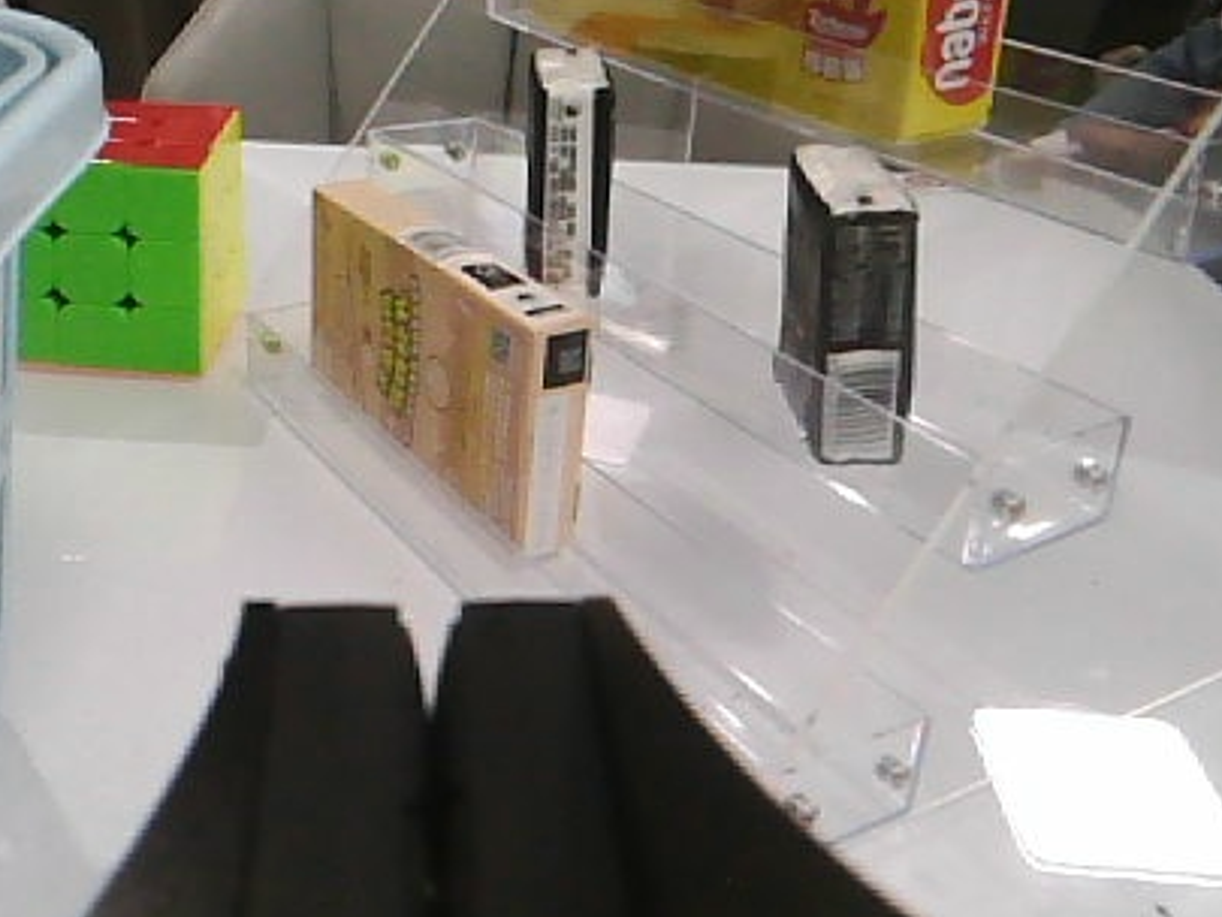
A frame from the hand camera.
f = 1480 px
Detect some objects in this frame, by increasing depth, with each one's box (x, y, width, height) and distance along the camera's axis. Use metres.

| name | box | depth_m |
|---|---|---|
| black small box | [775, 145, 142, 320] | 0.386 |
| black small box | [525, 45, 91, 254] | 0.478 |
| beige small box | [311, 178, 280, 374] | 0.484 |
| red and green cube | [21, 103, 226, 271] | 0.586 |

